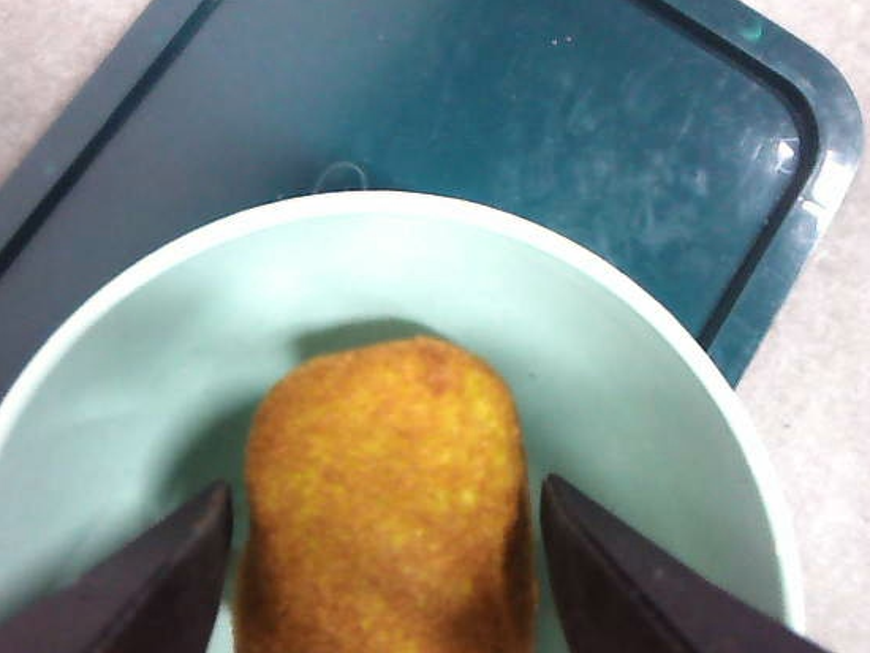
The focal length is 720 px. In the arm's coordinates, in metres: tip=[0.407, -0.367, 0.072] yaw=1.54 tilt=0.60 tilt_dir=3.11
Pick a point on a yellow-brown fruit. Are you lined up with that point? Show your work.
Yellow-brown fruit: at (385, 579)
Going straight down, the gripper lands at: (394, 499)
Gap right in the picture ≈ -0.002 m
Gap up in the picture ≈ -0.012 m
Picture right, in the arm's axes = (cos(yaw), sin(yaw)) = (cos(1.54), sin(1.54)) = (0.031, 1.000)
Picture up, in the arm's axes = (-sin(yaw), cos(yaw)) = (-1.000, 0.031)
Move = gap right × picture right + gap up × picture up = -0.002 × (0.031, 1.000) + (-0.012) × (-1.000, 0.031) = (0.012, -0.002) m
Goal = tip + move = (0.407, -0.367) + (0.012, -0.002) = (0.419, -0.369) m
Length of the move = √(0.012² + (-0.002)²) = 0.012 m
Lined up (within 0.02 m)? 0.012 < 0.02, so yes
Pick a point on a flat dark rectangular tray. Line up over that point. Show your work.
Flat dark rectangular tray: at (503, 89)
Going straight down, the gripper lands at: (394, 499)
Gap right in the picture ≈ 0.029 m
Gap up in the picture ≈ 0.100 m
Picture right, in the arm's axes = (cos(yaw), sin(yaw)) = (cos(1.54), sin(1.54)) = (0.031, 1.000)
Picture up, in the arm's axes = (-sin(yaw), cos(yaw)) = (-1.000, 0.031)
Move = gap right × picture right + gap up × picture up = 0.029 × (0.031, 1.000) + 0.100 × (-1.000, 0.031) = (-0.099, 0.032) m
Goal = tip + move = (0.407, -0.367) + (-0.099, 0.032) = (0.308, -0.335) m
Length of the move = √((-0.099)² + 0.032²) = 0.104 m
Lined up already (within 0.02 m)? 0.104 ≥ 0.02, so no
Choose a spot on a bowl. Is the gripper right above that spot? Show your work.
Bowl: at (76, 405)
Going straight down, the gripper lands at: (394, 499)
Gap right in the picture ≈ -0.050 m
Gap up in the picture ≈ 0.014 m
Picture right, in the arm's axes = (cos(yaw), sin(yaw)) = (cos(1.54), sin(1.54)) = (0.031, 1.000)
Picture up, in the arm's axes = (-sin(yaw), cos(yaw)) = (-1.000, 0.031)
Move = gap right × picture right + gap up × picture up = -0.050 × (0.031, 1.000) + 0.014 × (-1.000, 0.031) = (-0.016, -0.050) m
Goal = tip + move = (0.407, -0.367) + (-0.016, -0.050) = (0.391, -0.417) m
Length of the move = √((-0.016)² + (-0.050)²) = 0.052 m
Lined up (within 0.02 m)? 0.052 ≥ 0.02, so no
